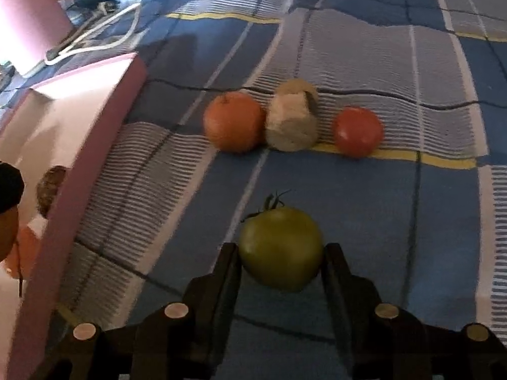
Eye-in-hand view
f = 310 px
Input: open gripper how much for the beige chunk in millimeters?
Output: Close to 29 mm.
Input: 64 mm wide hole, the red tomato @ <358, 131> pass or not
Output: yes
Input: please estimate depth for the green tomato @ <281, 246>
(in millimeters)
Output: Depth: 107 mm.
